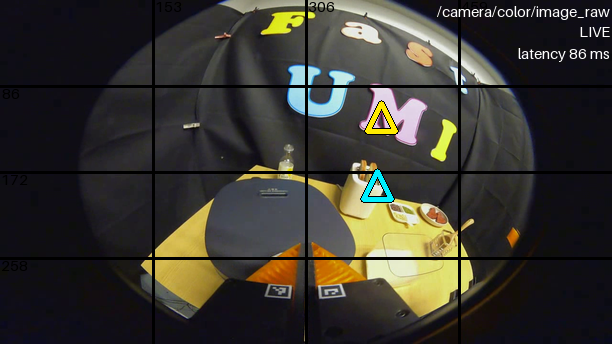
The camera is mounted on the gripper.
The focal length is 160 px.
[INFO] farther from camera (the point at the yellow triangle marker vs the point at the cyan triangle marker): the point at the yellow triangle marker
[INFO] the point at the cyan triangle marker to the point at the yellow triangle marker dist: 39.2 centimeters
